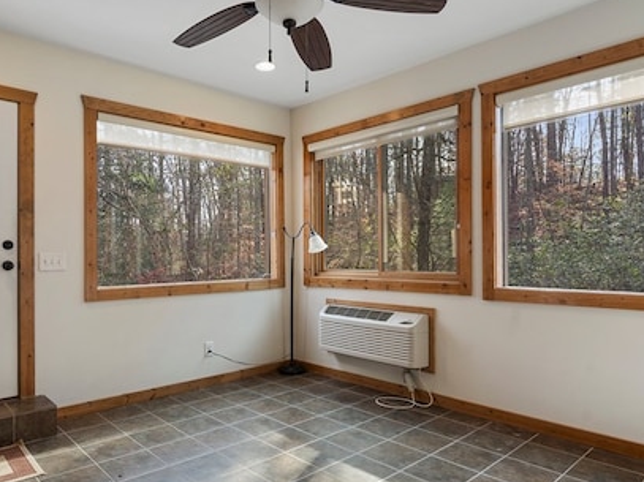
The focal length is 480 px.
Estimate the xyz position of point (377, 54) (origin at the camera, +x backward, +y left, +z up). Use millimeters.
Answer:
(-3701, -412, 1423)

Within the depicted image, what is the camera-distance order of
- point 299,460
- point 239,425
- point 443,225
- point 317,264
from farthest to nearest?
point 317,264 > point 443,225 > point 239,425 > point 299,460

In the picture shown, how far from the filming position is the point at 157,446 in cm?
280

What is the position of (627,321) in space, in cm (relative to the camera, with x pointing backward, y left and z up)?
(-287, -175, -47)

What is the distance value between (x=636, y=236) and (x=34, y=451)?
12.5 feet

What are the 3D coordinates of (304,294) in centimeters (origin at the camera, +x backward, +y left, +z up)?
(-484, 19, -55)

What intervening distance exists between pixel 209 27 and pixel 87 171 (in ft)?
5.59

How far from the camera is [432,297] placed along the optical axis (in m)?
3.81

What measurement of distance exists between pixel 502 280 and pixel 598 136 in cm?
109

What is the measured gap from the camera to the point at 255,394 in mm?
3931

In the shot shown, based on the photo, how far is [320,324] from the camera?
4.38m

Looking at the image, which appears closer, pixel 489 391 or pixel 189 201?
pixel 489 391

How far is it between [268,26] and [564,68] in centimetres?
190

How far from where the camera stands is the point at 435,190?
3.92 m

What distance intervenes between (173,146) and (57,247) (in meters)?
1.28

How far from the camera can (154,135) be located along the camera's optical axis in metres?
3.90

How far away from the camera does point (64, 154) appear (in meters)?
3.36

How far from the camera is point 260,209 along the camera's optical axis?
478cm

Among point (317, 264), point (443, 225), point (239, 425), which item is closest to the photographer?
point (239, 425)

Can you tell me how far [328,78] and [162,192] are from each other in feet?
5.71

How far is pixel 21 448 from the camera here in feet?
8.93

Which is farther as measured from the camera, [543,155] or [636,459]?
[543,155]
